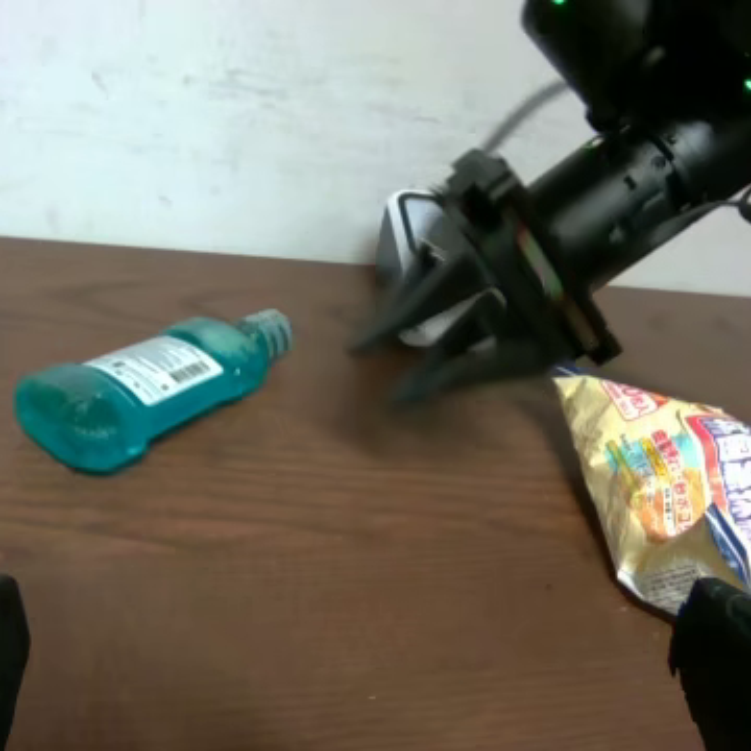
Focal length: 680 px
**Question:** Would the hand remain short of the snack bag located at (710, 510) following a 42cm forward move along its axis? True or false?
**Answer:** False.

**Question:** quick check: the bottle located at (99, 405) left or right of the tool tip
**Answer:** Left.

**Question:** If we only count the gripper's forward direction, how far is the bottle from the fingertips (centimetres)?
**Answer:** 22.8cm.

**Question:** Please report the left/right offset of the snack bag located at (710, 510) from the gripper. Answer in centimetres.
**Answer:** Right: 18.3cm.

